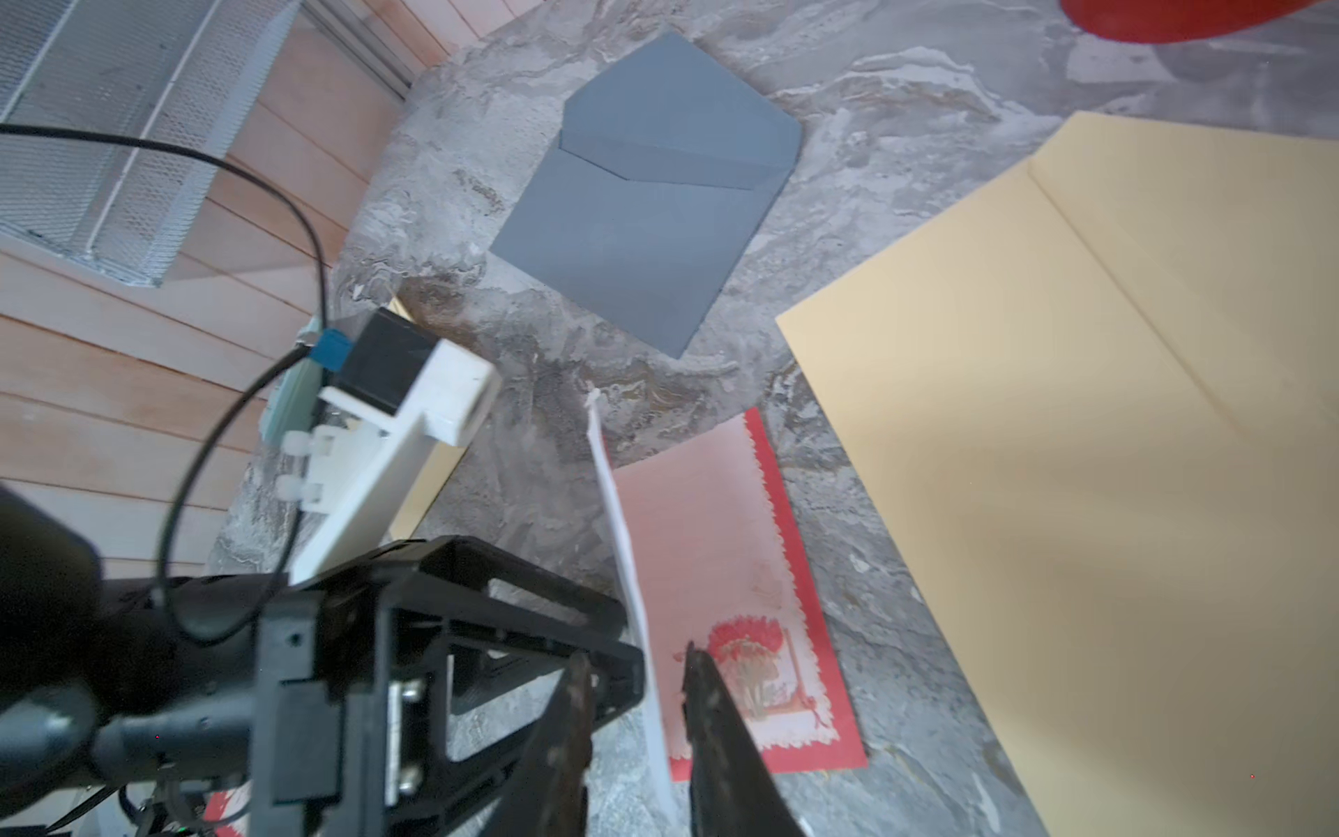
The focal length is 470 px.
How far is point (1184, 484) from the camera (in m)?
0.137
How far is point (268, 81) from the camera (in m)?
0.549
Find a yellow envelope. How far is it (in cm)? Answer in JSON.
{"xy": [1071, 367], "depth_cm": 15.9}
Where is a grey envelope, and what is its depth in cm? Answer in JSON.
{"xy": [667, 167], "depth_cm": 30.1}
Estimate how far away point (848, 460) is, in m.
0.189
